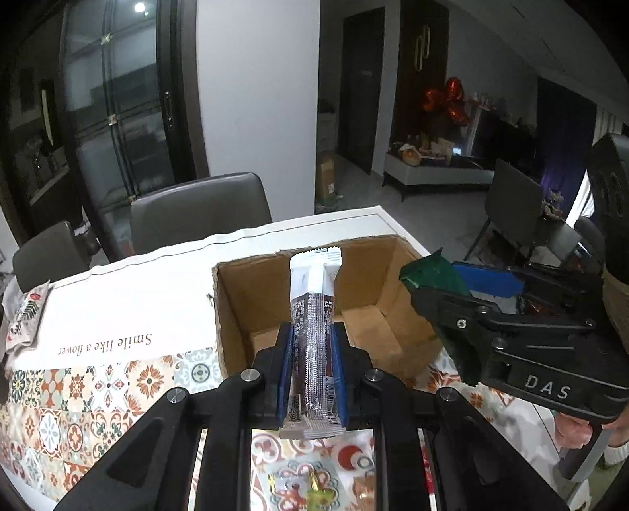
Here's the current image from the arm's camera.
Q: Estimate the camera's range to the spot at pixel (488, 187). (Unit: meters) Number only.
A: 2.68
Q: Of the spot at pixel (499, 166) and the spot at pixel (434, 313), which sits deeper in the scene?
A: spot at pixel (499, 166)
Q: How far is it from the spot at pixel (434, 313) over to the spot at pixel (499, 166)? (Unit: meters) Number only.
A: 1.45
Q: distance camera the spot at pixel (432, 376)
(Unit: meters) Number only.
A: 0.30
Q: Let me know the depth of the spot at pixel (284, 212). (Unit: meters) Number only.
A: 1.47
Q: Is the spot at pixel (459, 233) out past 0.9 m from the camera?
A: Yes.
